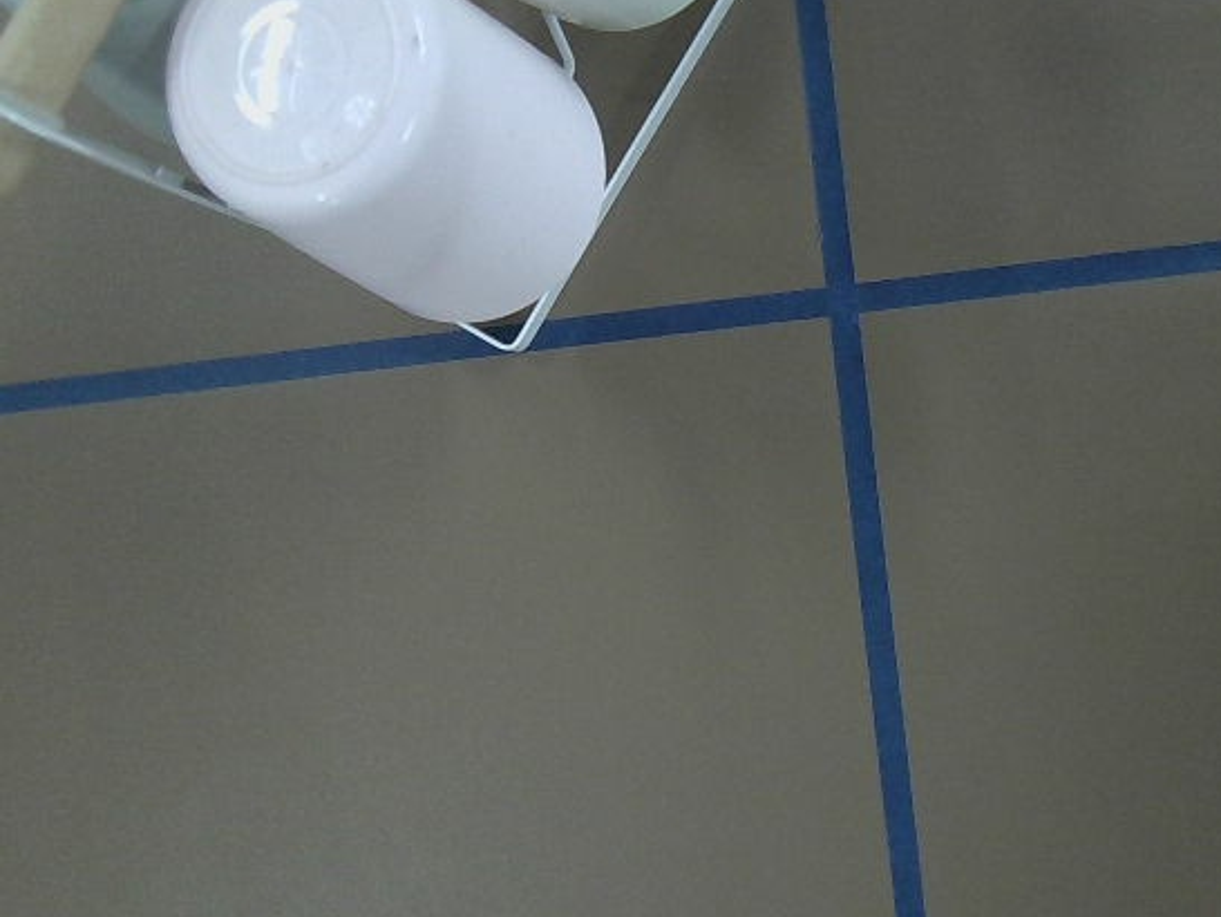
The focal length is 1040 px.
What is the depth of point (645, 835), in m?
0.352
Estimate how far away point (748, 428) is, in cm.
34.9
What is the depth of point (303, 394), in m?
0.356
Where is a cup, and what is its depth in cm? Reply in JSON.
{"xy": [370, 115], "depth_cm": 19.9}
